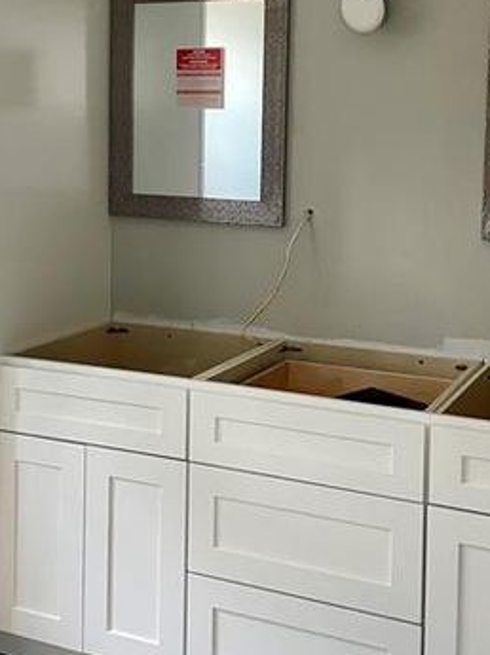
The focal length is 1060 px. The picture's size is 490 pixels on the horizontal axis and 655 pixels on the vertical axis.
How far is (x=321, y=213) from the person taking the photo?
2.81 metres

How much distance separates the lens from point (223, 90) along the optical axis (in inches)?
112

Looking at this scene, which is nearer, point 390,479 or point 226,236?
point 390,479

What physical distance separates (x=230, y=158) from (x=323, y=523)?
3.42ft

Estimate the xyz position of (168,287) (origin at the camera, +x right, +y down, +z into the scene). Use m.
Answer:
(-0.22, -0.12, 3.04)

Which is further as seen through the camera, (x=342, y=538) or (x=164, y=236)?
(x=164, y=236)

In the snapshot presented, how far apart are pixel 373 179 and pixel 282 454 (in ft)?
2.62

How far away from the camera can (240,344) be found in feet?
9.64

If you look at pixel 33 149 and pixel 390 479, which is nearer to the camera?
pixel 390 479

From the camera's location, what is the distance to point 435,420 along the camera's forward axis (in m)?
2.22

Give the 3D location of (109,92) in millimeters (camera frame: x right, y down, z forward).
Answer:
(-390, -675, 2989)

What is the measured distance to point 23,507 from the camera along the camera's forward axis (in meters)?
2.66

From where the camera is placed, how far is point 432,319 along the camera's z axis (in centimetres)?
273

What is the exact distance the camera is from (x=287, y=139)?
9.21 feet

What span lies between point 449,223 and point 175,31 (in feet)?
3.02

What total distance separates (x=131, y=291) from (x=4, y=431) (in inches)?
24.7

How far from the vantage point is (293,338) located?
2.89 metres

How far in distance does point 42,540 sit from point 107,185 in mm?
1011

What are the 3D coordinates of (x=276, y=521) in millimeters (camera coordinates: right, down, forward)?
(67, 416, 2381)

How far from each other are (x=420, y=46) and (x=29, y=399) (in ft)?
4.30

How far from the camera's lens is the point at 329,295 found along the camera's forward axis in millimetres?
2842
